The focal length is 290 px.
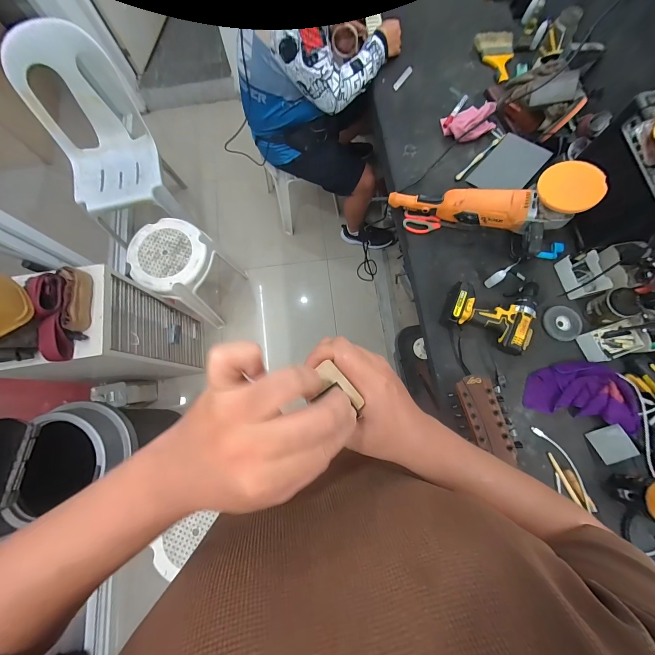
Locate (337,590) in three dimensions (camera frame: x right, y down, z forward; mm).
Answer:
(6, 173, 194)

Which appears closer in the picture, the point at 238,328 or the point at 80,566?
the point at 80,566

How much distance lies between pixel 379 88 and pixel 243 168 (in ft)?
3.302

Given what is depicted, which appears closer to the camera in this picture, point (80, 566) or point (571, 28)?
point (80, 566)

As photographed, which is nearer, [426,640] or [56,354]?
[426,640]

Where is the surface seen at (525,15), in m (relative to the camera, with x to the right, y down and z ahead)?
(0.671, -1.058, 0.997)

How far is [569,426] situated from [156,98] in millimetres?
2628

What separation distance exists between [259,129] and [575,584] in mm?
1309

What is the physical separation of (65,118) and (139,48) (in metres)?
0.927

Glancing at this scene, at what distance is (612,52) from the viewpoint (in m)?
0.787

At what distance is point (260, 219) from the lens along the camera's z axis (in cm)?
174.8

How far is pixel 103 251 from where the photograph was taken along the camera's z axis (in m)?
1.545

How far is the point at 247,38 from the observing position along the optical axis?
2.799 ft

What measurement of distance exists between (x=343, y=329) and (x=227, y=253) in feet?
2.589

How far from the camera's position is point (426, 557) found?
20.2 centimetres

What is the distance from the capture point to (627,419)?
66.1cm

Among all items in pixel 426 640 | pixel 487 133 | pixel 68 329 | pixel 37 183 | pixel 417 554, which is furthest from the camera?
pixel 37 183

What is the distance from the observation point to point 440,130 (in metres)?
0.917

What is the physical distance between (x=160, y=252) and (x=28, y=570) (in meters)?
1.175

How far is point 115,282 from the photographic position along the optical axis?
0.938 meters

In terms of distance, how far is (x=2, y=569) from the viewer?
0.686 ft

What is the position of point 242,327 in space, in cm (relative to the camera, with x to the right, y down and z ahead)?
(-48.2, -0.1, 166.8)

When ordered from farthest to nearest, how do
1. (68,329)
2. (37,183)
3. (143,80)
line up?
(143,80) > (37,183) > (68,329)
